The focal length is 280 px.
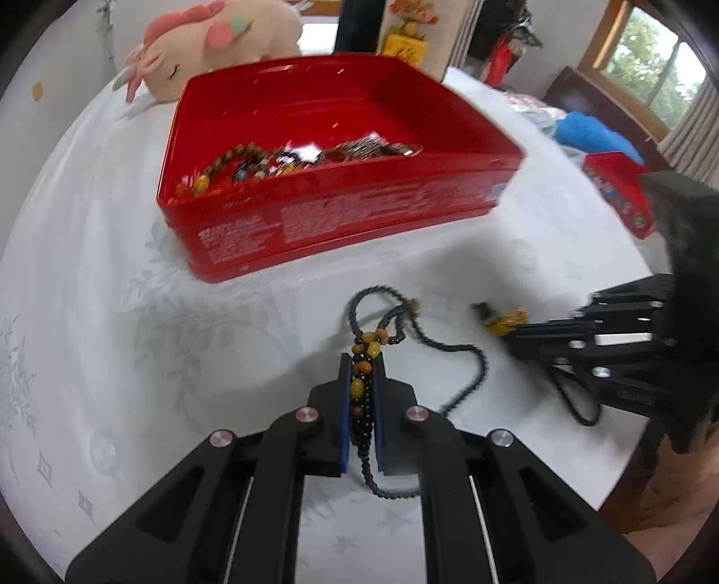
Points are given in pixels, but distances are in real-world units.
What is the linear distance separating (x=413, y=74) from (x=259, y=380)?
0.336 metres

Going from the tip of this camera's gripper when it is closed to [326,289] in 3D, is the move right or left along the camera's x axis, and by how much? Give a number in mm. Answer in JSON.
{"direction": "left", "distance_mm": 20}

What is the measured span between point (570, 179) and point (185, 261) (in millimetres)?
494

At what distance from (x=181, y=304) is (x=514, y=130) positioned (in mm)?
496

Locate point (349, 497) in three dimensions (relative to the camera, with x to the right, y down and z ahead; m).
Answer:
(-0.006, 0.102, 0.112)

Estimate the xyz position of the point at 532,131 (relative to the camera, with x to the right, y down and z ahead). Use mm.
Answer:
(317, -302, 370)

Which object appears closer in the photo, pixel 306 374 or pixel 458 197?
pixel 306 374

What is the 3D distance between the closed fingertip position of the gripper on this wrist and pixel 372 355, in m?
0.018

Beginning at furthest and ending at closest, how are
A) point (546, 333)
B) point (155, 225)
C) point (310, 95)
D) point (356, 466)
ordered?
1. point (310, 95)
2. point (155, 225)
3. point (546, 333)
4. point (356, 466)

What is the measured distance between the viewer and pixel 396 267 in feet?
0.586

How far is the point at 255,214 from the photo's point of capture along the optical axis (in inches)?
4.82

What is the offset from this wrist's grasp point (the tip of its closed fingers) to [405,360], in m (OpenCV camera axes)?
(0.025, 0.002, 0.020)

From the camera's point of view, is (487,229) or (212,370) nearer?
(212,370)

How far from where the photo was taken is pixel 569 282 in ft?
0.658

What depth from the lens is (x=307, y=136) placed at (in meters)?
0.237

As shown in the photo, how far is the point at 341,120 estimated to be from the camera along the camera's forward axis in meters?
0.260

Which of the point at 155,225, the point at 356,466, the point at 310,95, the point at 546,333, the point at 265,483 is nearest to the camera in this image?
the point at 265,483

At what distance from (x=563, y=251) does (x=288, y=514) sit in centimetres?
29.3

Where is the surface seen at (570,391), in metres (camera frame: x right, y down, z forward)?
(0.155, 0.071, 0.151)

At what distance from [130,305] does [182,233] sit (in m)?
0.080

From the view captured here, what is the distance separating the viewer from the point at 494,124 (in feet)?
0.602

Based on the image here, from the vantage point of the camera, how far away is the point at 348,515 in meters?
0.107

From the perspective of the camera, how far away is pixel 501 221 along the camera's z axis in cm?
21.9

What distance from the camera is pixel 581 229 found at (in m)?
0.247

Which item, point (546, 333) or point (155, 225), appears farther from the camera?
point (155, 225)

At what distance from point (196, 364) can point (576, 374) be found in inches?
8.35

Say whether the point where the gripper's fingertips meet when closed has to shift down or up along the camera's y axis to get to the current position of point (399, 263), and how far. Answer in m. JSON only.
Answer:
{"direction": "up", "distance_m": 0.055}
